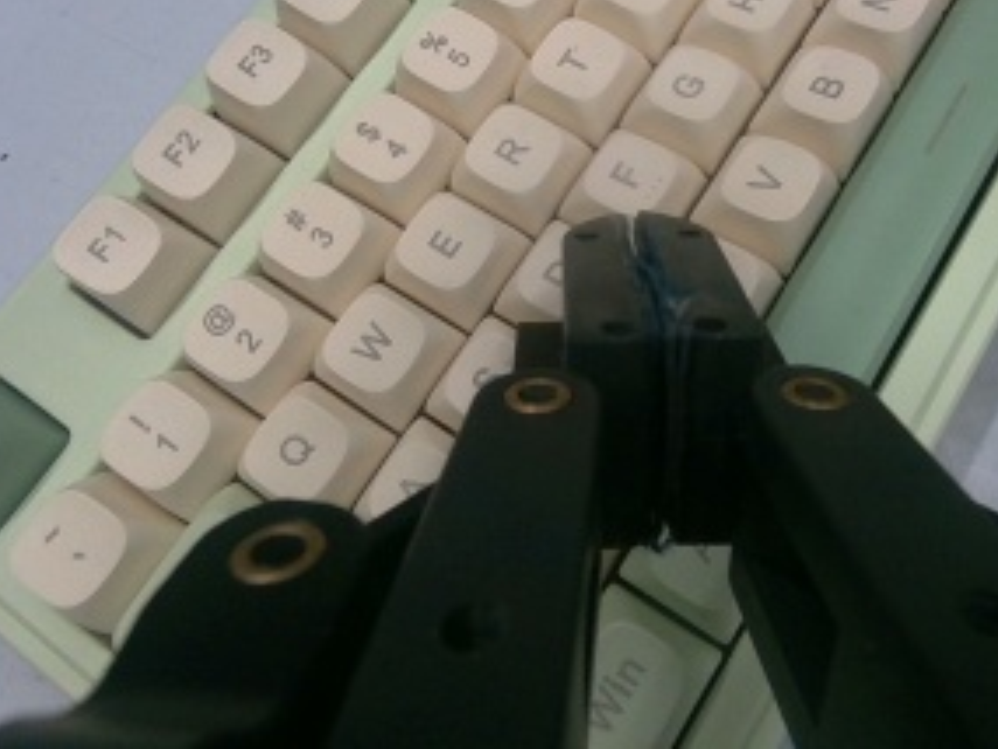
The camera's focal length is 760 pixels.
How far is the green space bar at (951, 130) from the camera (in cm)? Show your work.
Real span ≈ 1.8 cm
Opposite edges: (896, 98), (996, 156)
Span in pixels = √((996 - 896)² + (156 - 98)²) = 116 px
Distance = focal length × real span / span in pixels = 760 × 1.8 / 116 = 11.8 cm
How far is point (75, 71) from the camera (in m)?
0.187
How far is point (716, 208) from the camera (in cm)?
11.5
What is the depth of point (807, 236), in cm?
11.6
